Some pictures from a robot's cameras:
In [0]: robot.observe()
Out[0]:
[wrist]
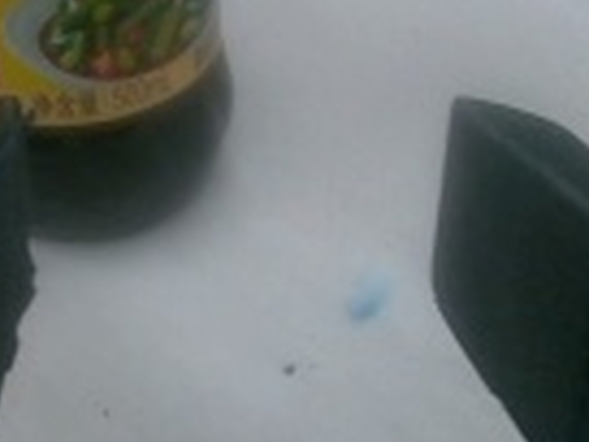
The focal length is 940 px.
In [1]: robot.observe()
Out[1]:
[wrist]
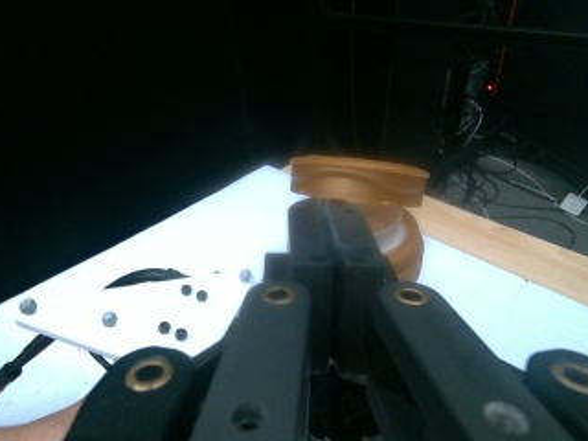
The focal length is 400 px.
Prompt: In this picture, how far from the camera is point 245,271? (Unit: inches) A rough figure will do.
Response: Relative to the camera, point 245,271 sits at a depth of 7in.

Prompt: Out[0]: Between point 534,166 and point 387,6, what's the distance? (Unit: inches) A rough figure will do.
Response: The real-world distance between point 534,166 and point 387,6 is approximately 7in.

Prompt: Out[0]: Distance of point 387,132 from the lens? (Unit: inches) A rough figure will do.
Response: In camera coordinates, point 387,132 has a depth of 9in.

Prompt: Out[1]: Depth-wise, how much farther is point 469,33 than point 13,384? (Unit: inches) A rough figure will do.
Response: Along the optical axis, point 469,33 is offset behind point 13,384 by 26in.

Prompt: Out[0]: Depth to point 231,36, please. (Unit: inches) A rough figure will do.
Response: Seen from the camera, point 231,36 lies at a depth of 10in.

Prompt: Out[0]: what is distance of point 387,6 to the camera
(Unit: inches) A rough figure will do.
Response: Point 387,6 has a depth from the camera of 11in.

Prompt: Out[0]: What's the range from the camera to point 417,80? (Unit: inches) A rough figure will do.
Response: Seen from the camera, point 417,80 lies at a depth of 10in.

